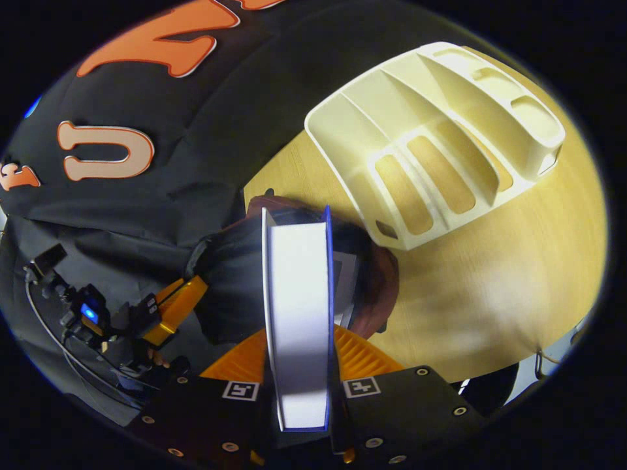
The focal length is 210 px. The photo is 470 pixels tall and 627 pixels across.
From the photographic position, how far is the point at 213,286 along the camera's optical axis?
10.64 inches

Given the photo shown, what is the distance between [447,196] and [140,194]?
0.863 m

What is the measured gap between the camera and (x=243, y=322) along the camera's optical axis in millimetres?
282

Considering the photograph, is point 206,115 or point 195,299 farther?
point 206,115

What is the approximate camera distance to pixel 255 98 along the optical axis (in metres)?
0.363

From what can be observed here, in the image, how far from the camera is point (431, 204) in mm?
318

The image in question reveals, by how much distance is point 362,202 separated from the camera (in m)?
0.275

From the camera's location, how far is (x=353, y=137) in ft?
1.108

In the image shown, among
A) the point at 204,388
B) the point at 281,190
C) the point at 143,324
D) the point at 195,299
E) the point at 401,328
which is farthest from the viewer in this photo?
the point at 281,190

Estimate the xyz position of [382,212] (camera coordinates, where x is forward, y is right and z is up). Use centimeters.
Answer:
(33.7, 11.5, 4.2)

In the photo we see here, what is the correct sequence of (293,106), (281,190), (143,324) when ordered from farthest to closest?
(281,190)
(293,106)
(143,324)

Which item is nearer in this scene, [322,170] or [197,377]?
[197,377]

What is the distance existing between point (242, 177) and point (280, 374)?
0.709 meters

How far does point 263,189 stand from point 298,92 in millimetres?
378

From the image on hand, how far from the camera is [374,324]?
1.085 ft

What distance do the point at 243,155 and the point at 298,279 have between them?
571 millimetres

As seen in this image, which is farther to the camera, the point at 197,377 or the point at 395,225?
the point at 395,225

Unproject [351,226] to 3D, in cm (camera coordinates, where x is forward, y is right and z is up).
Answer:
(35.5, 6.4, 1.6)

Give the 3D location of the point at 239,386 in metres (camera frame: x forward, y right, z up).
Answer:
(0.061, -0.028, -0.070)

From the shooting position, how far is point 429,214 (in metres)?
0.320

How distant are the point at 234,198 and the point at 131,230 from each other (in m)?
0.447

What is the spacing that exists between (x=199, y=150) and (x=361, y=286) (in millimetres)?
537

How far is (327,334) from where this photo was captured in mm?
107
